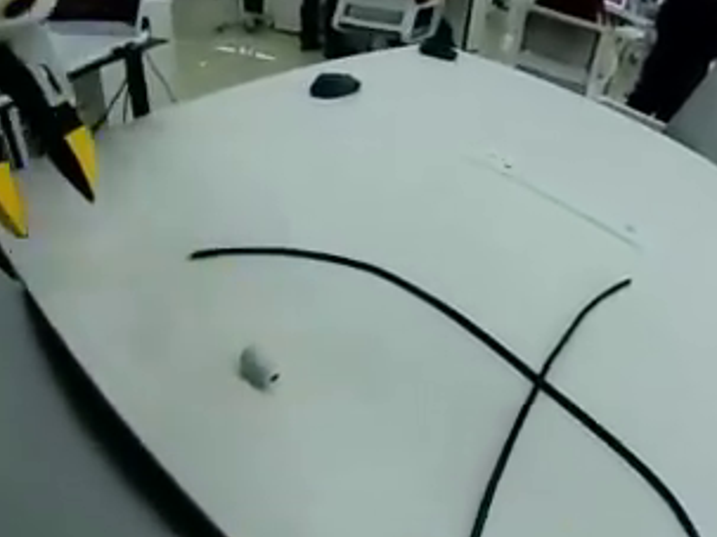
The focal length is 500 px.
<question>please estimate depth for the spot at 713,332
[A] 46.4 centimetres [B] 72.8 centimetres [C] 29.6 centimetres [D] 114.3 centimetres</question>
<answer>A</answer>
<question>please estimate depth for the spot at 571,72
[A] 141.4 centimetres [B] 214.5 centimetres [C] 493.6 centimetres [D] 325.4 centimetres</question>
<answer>B</answer>
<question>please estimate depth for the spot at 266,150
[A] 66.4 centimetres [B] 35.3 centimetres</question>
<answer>A</answer>
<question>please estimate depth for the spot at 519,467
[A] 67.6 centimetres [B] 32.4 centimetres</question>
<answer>B</answer>
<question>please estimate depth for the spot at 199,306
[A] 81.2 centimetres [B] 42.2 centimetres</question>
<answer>B</answer>
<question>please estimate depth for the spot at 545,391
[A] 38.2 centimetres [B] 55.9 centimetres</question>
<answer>A</answer>
